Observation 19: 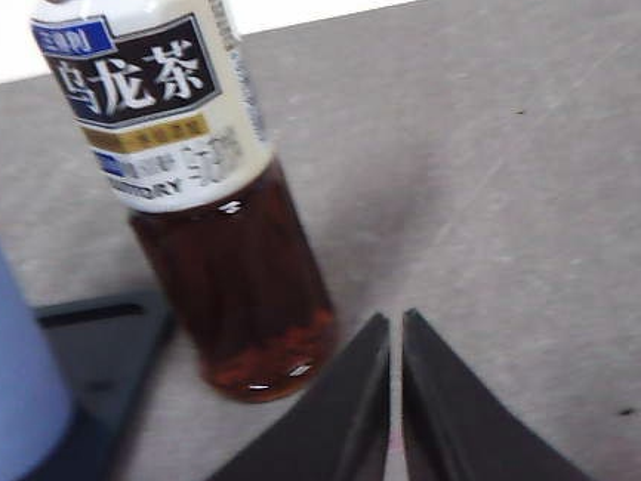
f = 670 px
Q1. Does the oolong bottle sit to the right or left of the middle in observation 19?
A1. left

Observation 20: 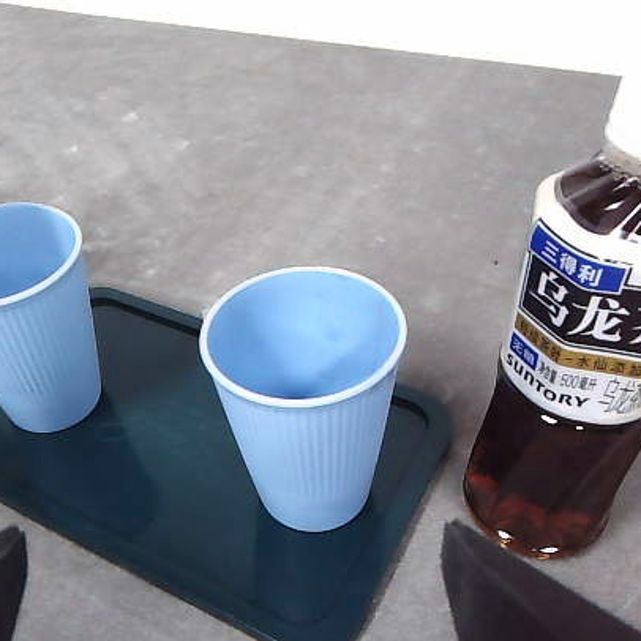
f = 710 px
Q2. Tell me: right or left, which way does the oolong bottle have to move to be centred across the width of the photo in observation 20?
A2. left

